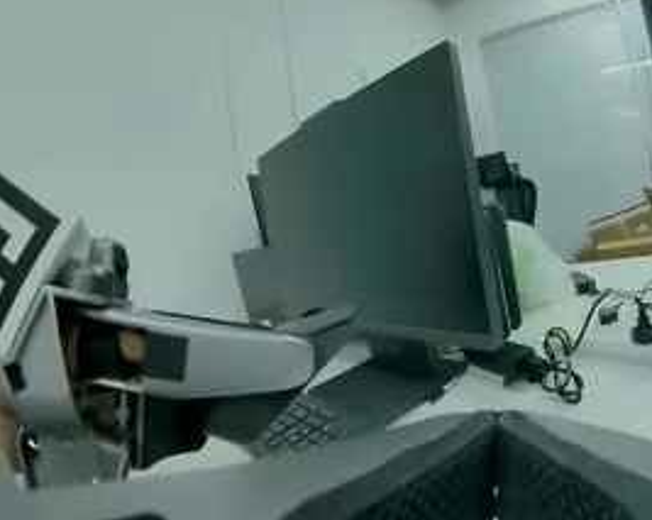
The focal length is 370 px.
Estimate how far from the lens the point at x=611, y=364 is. ~39.3 cm
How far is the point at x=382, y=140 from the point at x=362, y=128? ~4.3 cm
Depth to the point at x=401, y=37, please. ~228.4 cm
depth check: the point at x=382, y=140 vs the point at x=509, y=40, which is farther the point at x=509, y=40
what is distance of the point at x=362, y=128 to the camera ~45.9 cm
